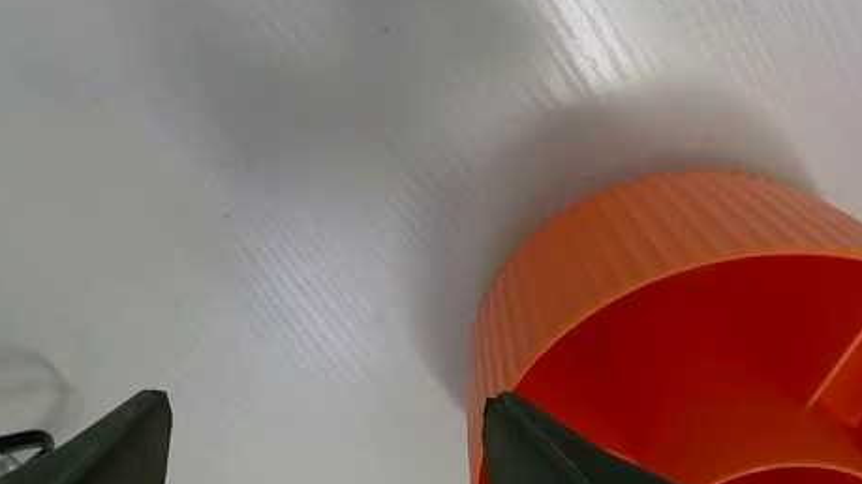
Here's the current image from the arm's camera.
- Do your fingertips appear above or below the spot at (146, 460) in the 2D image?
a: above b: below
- a
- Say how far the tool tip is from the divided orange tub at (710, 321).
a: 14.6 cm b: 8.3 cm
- a
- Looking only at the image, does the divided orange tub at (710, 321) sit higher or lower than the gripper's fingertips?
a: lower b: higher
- b
